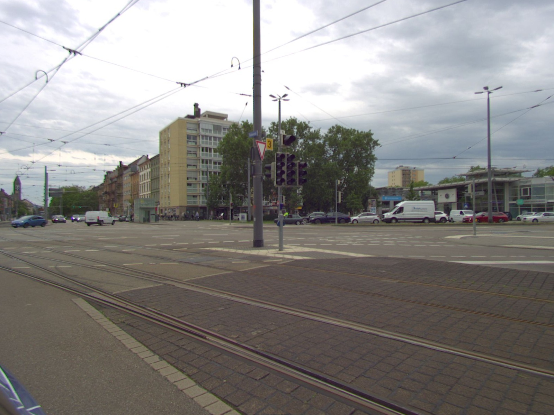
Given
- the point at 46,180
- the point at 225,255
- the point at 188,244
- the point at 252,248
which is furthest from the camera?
the point at 46,180

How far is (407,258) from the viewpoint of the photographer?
964 centimetres

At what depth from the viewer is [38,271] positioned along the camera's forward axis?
27.6ft

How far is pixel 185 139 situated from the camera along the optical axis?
78640 millimetres

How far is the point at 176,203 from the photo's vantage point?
78.9 meters

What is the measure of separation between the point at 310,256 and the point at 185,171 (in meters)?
71.9

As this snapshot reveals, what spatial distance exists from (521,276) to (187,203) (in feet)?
251

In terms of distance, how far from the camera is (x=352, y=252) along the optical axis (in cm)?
1135

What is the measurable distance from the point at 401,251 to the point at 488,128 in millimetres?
32812

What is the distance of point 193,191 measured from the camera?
79.8m

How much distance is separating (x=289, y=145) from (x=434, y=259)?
19.2 feet

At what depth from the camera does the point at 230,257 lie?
36.0 feet

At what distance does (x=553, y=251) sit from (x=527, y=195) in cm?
5860

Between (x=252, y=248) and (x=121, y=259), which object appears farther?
(x=252, y=248)

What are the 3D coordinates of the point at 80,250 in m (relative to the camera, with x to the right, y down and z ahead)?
(-7.57, 1.61, 13.37)

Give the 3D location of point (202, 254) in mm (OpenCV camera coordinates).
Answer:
(-2599, 1582, 12090)

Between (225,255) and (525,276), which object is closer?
(525,276)

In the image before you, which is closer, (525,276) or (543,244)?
(525,276)

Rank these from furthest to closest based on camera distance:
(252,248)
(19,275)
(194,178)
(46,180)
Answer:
(194,178) > (46,180) > (252,248) > (19,275)

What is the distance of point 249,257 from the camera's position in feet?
35.6

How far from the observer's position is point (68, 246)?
15680 mm

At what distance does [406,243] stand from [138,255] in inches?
456

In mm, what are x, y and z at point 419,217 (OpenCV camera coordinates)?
(16052, 1128, 38938)
